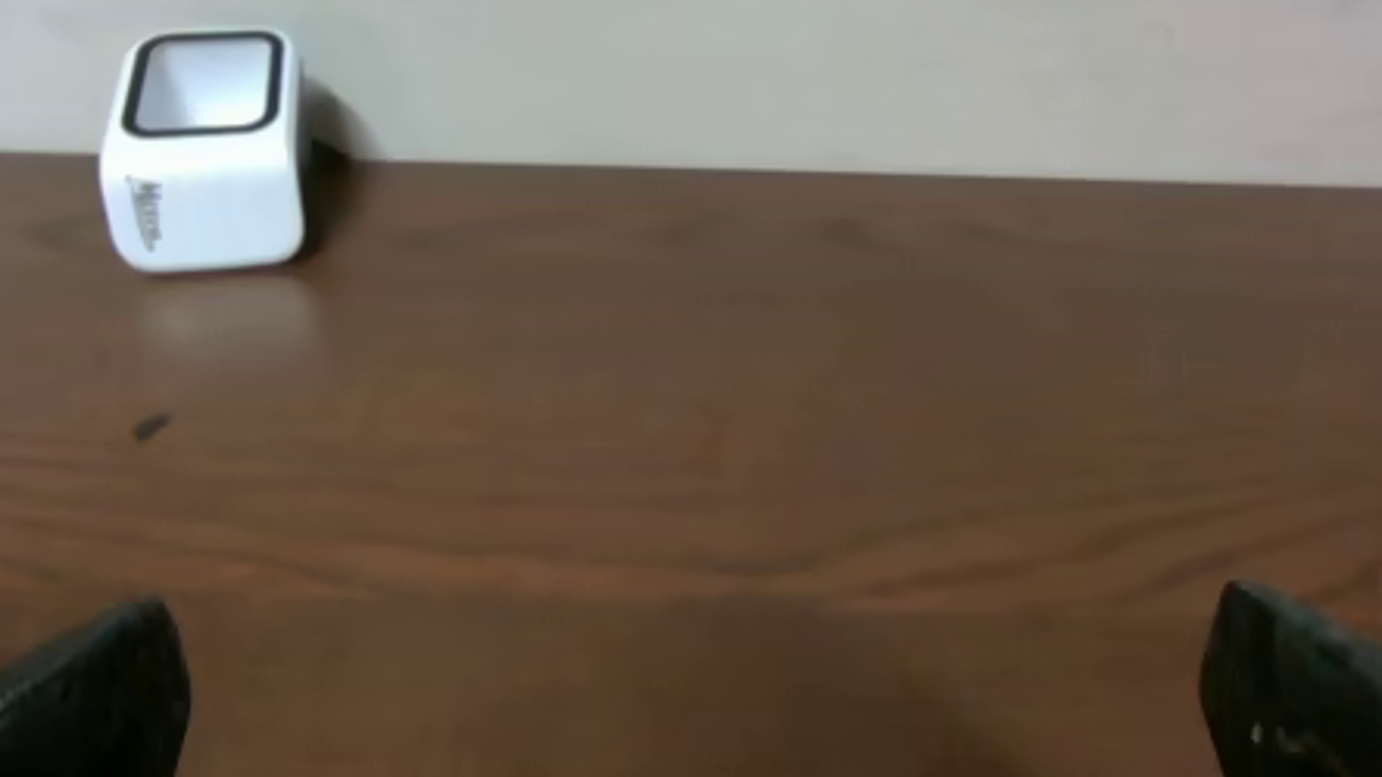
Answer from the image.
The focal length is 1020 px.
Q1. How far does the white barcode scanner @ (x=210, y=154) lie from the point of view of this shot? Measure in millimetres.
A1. The camera is 468 mm from the white barcode scanner @ (x=210, y=154).

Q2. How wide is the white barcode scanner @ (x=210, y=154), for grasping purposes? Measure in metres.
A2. 0.090 m

